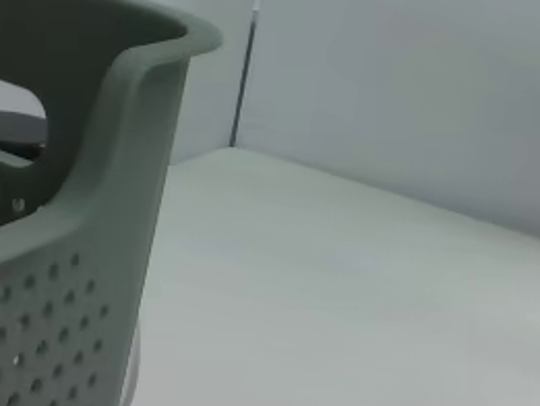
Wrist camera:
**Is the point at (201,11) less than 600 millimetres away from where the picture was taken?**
nope

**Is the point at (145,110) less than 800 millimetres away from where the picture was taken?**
yep

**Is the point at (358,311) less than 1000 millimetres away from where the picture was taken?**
yep

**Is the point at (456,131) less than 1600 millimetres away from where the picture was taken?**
yep

